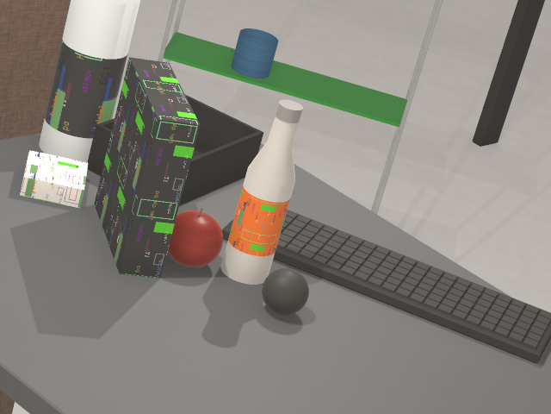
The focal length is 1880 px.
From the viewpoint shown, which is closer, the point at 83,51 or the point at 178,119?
the point at 178,119

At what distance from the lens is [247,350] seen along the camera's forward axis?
2.163 meters

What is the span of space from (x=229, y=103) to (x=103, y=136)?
289.7cm

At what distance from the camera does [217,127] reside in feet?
8.613

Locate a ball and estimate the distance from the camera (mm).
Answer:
(285, 291), 2230 mm

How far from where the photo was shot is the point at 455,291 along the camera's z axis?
2408mm

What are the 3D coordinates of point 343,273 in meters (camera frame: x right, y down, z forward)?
(0.087, 0.084, 2.378)

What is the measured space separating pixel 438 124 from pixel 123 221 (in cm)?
345.6

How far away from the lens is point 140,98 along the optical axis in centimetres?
224.8

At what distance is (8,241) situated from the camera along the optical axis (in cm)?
225.3

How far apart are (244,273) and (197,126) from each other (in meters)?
0.221

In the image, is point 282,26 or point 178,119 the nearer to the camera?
point 178,119

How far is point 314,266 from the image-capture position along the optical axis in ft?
7.805

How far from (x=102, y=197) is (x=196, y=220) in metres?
0.148

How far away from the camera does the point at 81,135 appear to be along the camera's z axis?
248.3cm

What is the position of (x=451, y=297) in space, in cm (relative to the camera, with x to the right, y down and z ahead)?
(22.4, 11.5, 238.7)

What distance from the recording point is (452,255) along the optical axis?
15.779 ft
